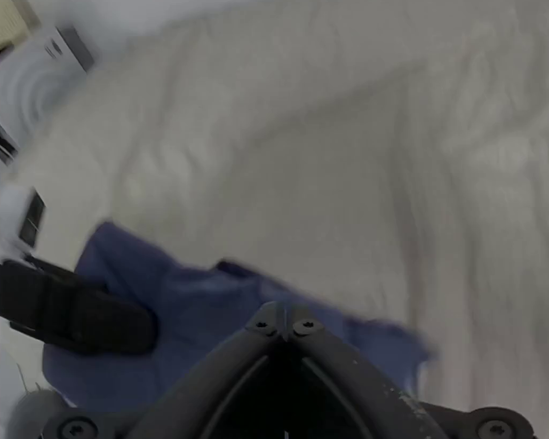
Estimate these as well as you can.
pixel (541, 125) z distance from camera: 199 mm
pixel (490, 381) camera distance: 140 mm
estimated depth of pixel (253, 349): 82 mm
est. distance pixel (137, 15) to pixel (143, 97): 903 mm
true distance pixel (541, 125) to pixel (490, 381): 228 mm
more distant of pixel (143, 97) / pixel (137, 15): Pixel (137, 15)
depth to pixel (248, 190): 302 mm
